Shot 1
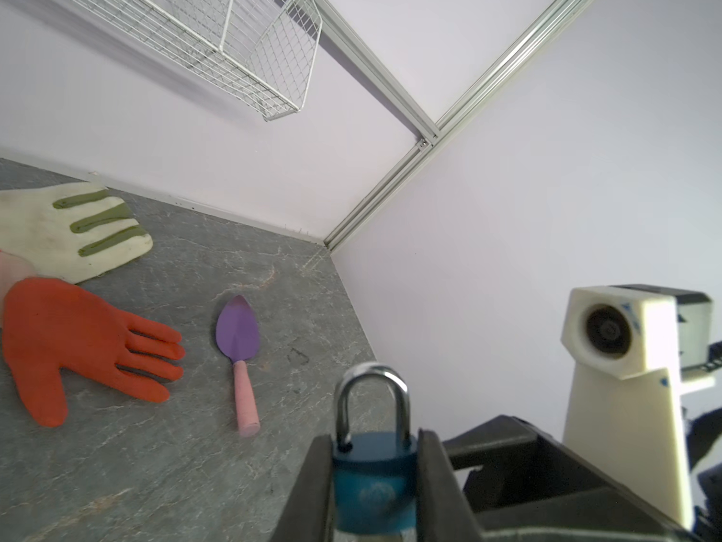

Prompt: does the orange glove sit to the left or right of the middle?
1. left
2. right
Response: 1.

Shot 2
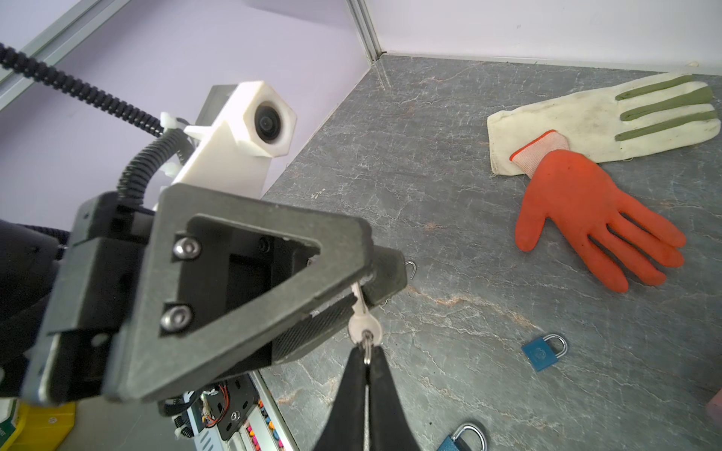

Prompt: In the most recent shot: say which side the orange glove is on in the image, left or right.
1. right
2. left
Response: 1.

